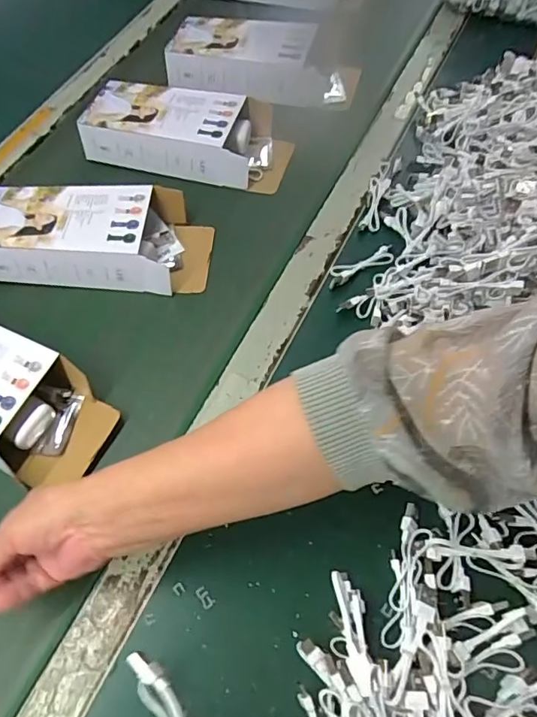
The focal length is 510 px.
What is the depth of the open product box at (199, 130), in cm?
63.0
